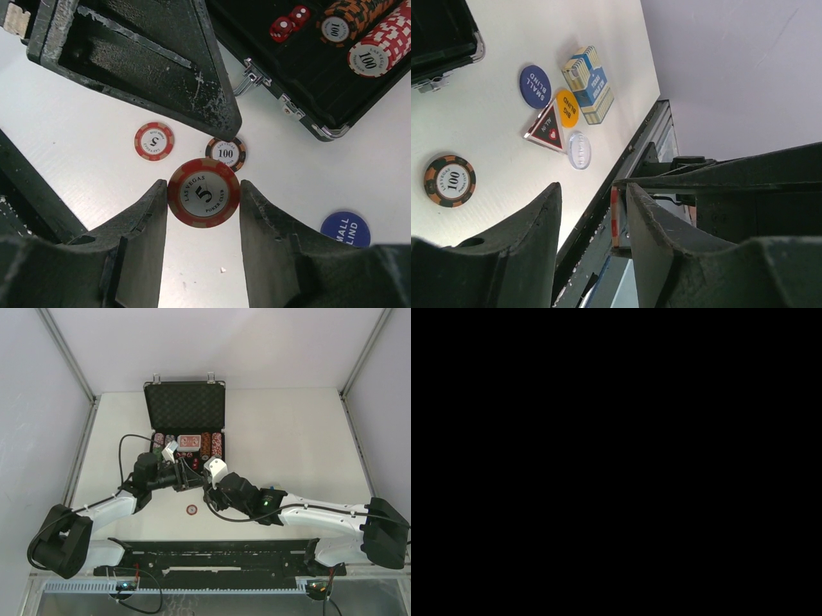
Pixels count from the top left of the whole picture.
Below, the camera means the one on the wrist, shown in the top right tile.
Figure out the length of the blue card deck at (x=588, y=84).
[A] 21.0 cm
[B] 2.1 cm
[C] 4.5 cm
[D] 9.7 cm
D
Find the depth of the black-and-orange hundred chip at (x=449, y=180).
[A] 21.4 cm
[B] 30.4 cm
A
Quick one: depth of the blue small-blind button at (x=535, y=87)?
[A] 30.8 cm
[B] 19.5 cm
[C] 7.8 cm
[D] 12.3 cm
A
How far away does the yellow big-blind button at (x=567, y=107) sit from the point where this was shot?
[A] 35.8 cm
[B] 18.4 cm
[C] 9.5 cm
A
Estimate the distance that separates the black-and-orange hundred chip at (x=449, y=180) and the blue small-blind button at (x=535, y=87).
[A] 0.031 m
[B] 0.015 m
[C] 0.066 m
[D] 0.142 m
D
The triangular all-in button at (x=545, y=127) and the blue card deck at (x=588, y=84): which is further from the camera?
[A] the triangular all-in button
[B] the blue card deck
B
